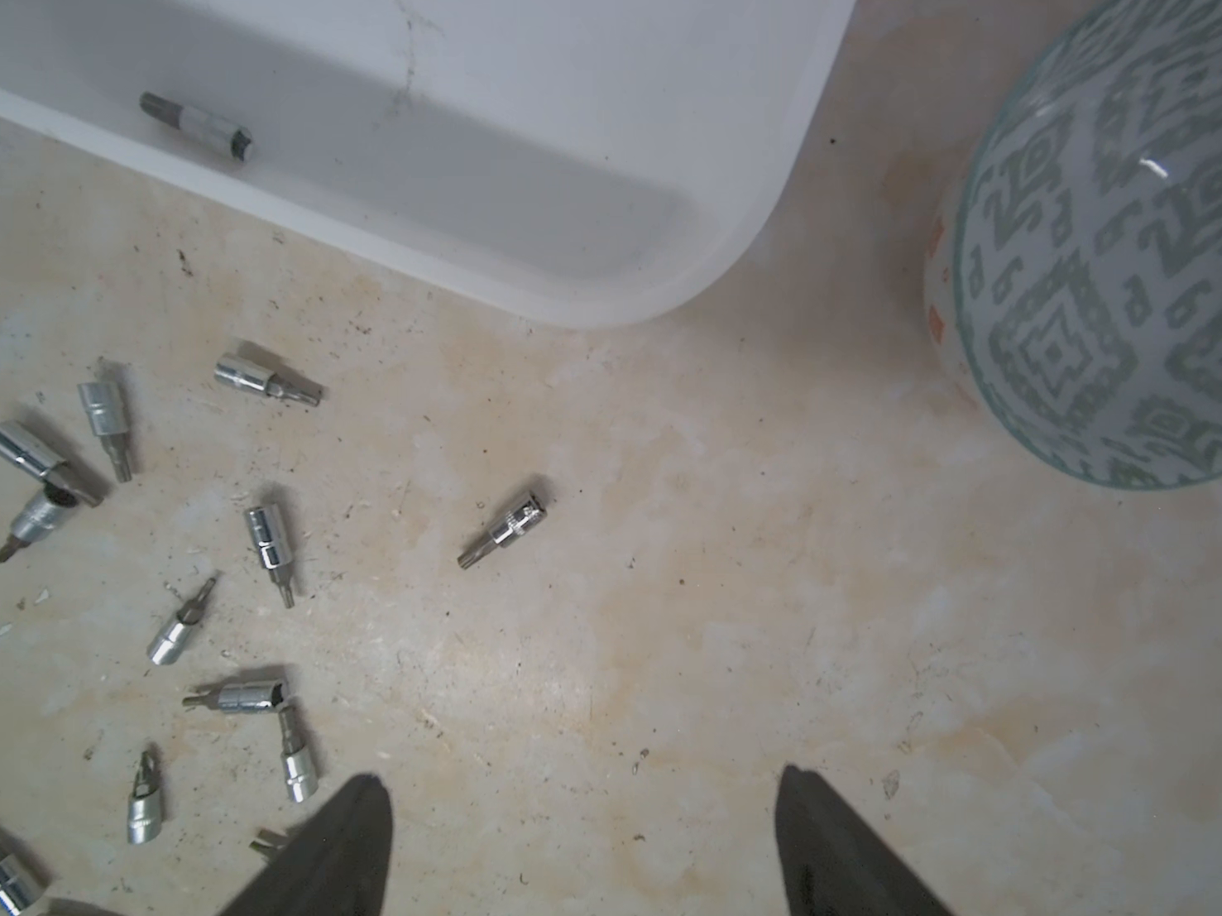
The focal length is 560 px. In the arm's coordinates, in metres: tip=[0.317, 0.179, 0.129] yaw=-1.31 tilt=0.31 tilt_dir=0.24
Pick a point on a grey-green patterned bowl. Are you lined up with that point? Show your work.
Grey-green patterned bowl: at (1162, 260)
Going straight down, the gripper lands at: (587, 556)
Gap right in the image ~ 0.183 m
Gap up in the image ~ 0.099 m
Image right, in the arm's axes = (cos(yaw), sin(yaw)) = (cos(-1.31), sin(-1.31)) = (0.258, -0.966)
Image up, in the arm's axes = (-sin(yaw), cos(yaw)) = (0.966, 0.258)
Move = gap right * image right + gap up * image up = 0.183 * (0.258, -0.966) + 0.099 * (0.966, 0.258) = (0.143, -0.151) m
Goal = tip + move = (0.317, 0.179) + (0.143, -0.151) = (0.460, 0.028) m
Length of the move = sqrt(0.143**2 + (-0.151)**2) = 0.208 m
Lined up (within 0.02 m)? 0.208 >= 0.02, so no
